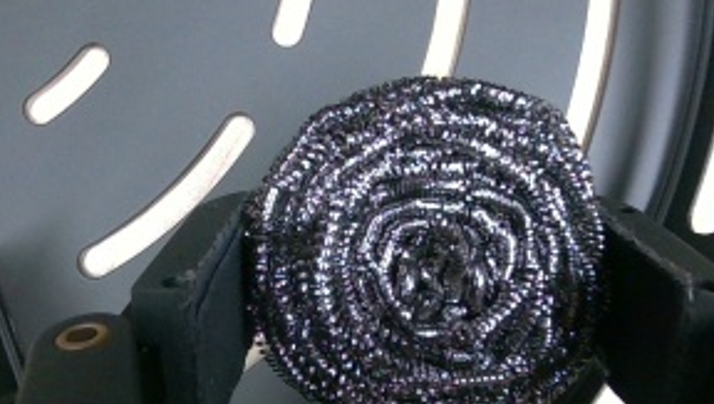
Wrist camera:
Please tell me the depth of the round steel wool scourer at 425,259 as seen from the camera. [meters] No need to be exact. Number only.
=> 0.08
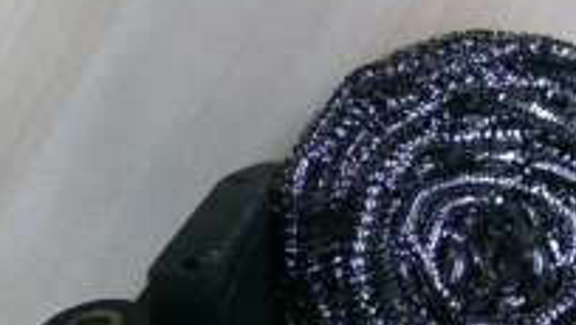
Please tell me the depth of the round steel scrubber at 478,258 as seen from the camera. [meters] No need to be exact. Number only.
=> 0.08
